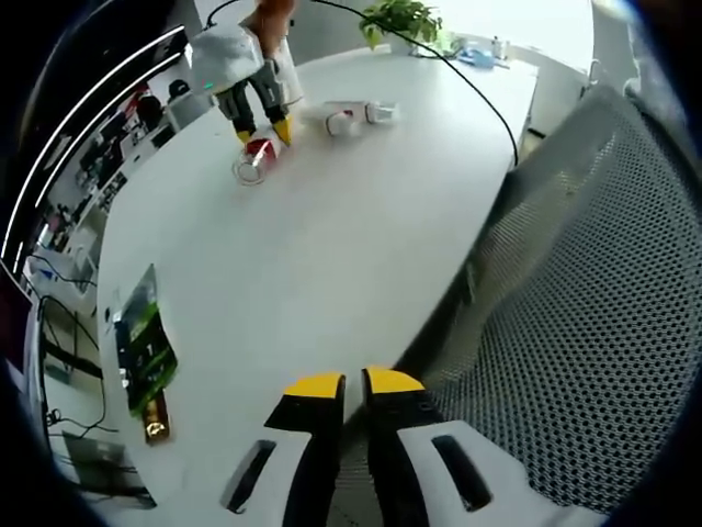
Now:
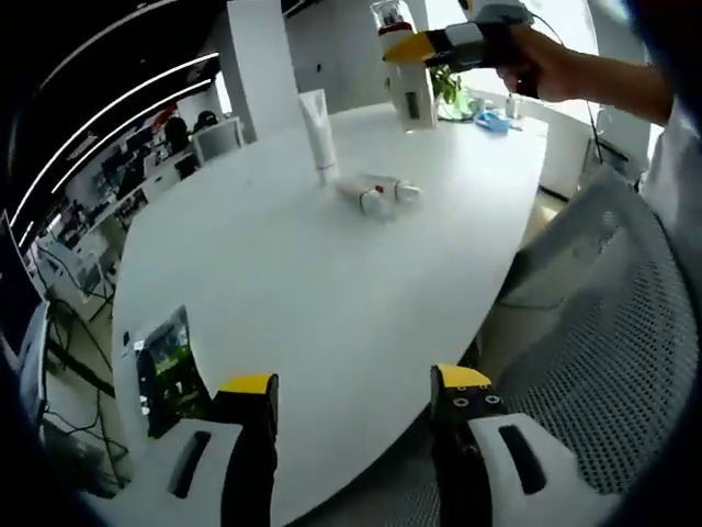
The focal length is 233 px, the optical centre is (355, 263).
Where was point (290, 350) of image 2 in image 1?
[248, 288]
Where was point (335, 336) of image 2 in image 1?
[296, 266]
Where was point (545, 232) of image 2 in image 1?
[538, 148]
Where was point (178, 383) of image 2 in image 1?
[148, 346]
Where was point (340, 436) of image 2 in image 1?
hidden
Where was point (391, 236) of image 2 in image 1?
[361, 157]
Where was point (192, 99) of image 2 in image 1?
[163, 75]
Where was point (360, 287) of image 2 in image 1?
[325, 209]
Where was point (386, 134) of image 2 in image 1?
[361, 71]
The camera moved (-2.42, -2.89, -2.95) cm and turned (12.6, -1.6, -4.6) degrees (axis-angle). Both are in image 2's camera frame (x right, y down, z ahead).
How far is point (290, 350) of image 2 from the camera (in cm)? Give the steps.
Same point in image 1: (248, 288)
Lens distortion: too large to triangulate
Depth ≈ 19.8 cm
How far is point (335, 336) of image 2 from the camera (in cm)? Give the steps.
Same point in image 1: (296, 266)
Lens distortion: small
With the camera's turn undone = (296, 266) rotated by (-12.6, 1.6, 4.6) degrees = (299, 313)
Parallax in x = 299 - 335 = -36 px
Pixels from centre = 299 - 355 = -56 px
Depth = (focal length · move right - pixels from centre · move ahead) / parallax = (233 · (-2.42) - (-56) · (-2.95)) / (-36) = (-563.86 - 165.2) / (-36) = -729.06 / (-36) = 20.3 cm
